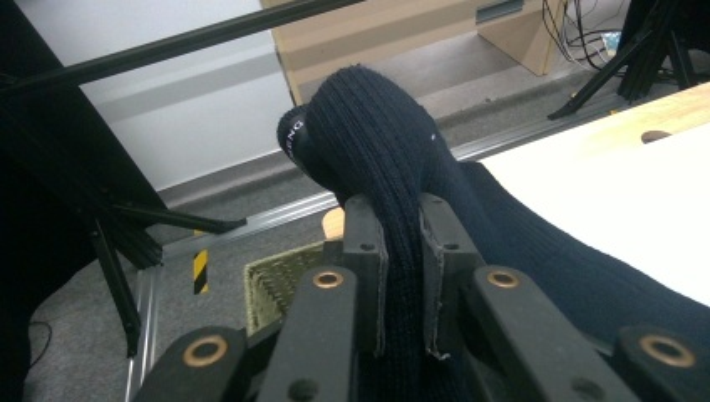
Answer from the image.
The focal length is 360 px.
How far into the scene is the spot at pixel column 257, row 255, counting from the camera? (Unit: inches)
51.6 in.

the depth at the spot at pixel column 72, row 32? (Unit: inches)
42.8 in.

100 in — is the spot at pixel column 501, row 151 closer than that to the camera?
Yes.

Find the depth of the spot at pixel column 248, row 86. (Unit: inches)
52.5 in.

